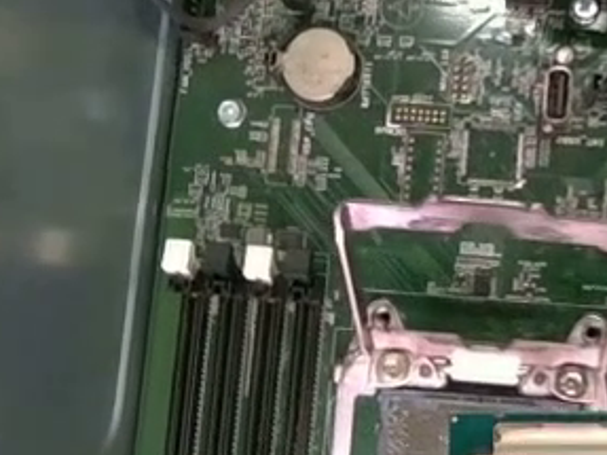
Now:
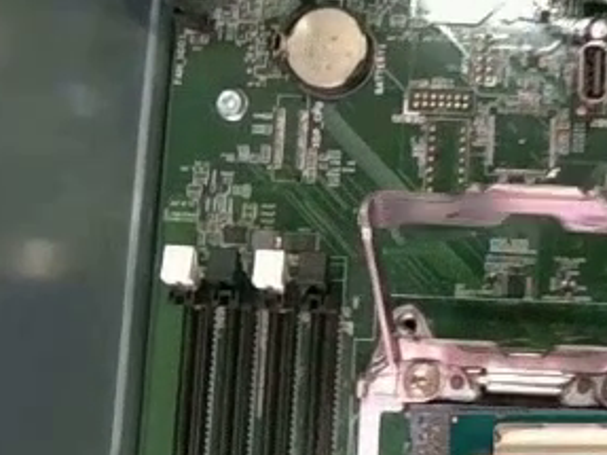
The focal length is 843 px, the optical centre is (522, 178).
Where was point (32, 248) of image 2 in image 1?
[48, 236]
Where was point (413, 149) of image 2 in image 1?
[393, 158]
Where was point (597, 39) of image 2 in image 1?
[562, 64]
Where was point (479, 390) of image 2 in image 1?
[444, 378]
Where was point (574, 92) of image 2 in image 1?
[540, 111]
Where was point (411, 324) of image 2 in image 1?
[386, 317]
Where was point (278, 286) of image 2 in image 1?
[266, 279]
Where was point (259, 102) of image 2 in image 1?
[256, 111]
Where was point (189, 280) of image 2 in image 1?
[186, 270]
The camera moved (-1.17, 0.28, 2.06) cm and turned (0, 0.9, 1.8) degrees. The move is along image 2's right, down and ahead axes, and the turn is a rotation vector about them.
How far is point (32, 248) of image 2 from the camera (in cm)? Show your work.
Same point in image 1: (48, 236)
Lens distortion: small
Corrected for the turn = (48, 236) rotated by (0, -0.9, -1.8) degrees = (33, 252)
Parallax in y = 252 - 248 = 4 px, too small to triangulate
Depth ≈ 15.7 cm
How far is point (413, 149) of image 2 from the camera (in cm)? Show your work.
Same point in image 1: (393, 158)
Lens distortion: small
Corrected for the turn = (393, 158) rotated by (0, -0.9, -1.8) degrees = (379, 162)
Parallax in x = 379 - 413 = -34 px
Pixels from centre = 379 - 522 = -143 px
Depth = (focal length * move right - pixels from centre * move ahead) / parallax = (843 * (-1.17) - (-143) * 2.06) / (-34) = (-986.31 - (-294.58)) / (-34) = -691.73 / (-34) = 20.3 cm
